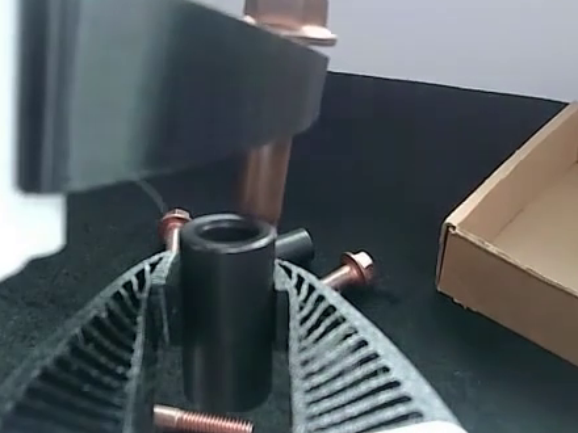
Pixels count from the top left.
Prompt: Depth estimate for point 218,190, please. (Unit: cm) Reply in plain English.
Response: The range from the camera to point 218,190 is 36.2 cm.

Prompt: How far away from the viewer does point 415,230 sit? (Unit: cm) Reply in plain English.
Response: In camera coordinates, point 415,230 has a depth of 32.9 cm.

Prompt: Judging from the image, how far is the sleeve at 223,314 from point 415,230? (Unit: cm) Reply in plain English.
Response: The sleeve at 223,314 and point 415,230 sit about 22.6 cm from each other.

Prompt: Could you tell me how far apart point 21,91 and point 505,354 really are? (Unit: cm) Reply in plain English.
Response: distance from point 21,91 to point 505,354 is roughly 24.4 cm

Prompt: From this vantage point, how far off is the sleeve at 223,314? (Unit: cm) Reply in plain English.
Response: The distance between the lens and the sleeve at 223,314 is 11.8 cm.

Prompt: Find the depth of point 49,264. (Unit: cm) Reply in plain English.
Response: The distance from the camera to point 49,264 is 31.5 cm.

